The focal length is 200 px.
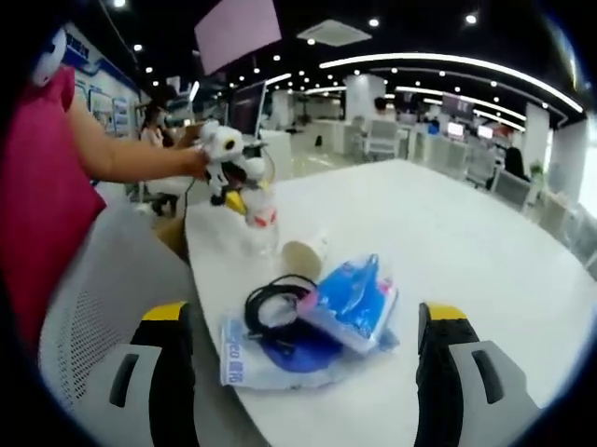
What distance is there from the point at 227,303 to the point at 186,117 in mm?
4832

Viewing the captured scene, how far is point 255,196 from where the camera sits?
31.7 centimetres

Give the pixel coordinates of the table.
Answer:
[485, 251]

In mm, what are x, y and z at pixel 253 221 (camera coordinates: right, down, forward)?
(-85, 2, 335)

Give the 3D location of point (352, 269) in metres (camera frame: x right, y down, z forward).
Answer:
(0.076, 0.076, 0.292)

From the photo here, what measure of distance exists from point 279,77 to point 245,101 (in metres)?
4.895

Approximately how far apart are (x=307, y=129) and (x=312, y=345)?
207.53 inches

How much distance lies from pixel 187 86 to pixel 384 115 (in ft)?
13.496

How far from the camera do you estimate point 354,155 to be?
4.009 metres

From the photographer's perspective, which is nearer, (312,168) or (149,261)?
(149,261)

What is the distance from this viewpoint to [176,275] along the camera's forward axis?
0.281 metres

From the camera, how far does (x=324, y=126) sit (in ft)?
14.517

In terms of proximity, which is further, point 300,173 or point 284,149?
point 300,173

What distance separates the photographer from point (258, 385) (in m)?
0.157

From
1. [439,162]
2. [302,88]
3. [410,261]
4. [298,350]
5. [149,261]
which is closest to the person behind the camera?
[298,350]

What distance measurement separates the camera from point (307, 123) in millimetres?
4899

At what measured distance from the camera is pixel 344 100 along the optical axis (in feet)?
15.040

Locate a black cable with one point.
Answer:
[270,305]

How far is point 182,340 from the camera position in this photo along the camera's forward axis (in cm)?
6.3
